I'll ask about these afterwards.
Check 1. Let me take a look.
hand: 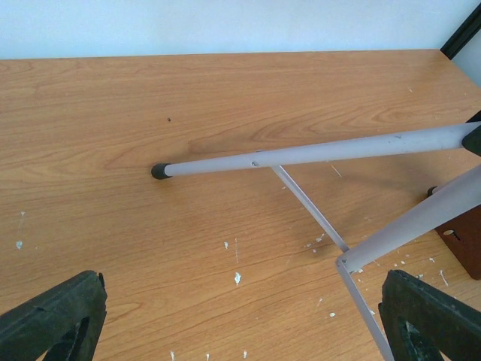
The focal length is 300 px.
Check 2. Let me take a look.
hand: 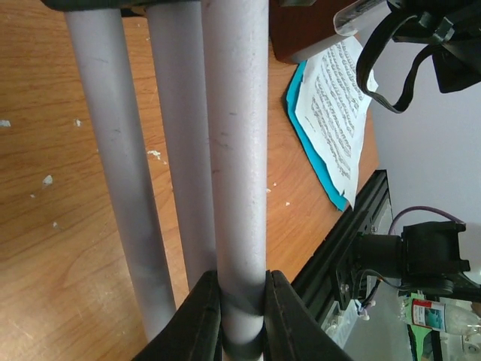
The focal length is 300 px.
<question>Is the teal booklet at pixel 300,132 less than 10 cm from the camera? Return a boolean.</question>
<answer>False</answer>
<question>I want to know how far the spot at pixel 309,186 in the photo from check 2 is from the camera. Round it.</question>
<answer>I'd estimate 36 cm.</answer>
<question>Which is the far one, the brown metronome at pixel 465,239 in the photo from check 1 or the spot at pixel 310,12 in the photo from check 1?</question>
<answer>Looks like the spot at pixel 310,12 in the photo from check 1.</answer>
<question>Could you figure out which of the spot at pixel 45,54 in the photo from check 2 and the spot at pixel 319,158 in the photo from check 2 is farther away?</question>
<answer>I think the spot at pixel 319,158 in the photo from check 2.</answer>
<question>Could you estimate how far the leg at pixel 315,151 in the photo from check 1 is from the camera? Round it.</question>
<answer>Its depth is about 21 cm.</answer>
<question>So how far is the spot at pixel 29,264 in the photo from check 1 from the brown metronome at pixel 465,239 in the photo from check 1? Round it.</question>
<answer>About 50 cm.</answer>
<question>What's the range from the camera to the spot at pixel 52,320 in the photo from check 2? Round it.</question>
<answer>Looks like 13 cm.</answer>
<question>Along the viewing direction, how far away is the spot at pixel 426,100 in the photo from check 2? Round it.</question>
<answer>Roughly 60 cm from the viewpoint.</answer>
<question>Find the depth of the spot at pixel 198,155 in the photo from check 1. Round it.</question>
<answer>39 cm, roughly.</answer>
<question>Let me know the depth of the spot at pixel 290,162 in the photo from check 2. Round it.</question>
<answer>The spot at pixel 290,162 in the photo from check 2 sits about 33 cm away.</answer>
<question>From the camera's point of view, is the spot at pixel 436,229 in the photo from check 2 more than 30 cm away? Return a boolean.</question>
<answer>True</answer>
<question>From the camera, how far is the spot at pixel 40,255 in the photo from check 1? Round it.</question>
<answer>Roughly 28 cm from the viewpoint.</answer>
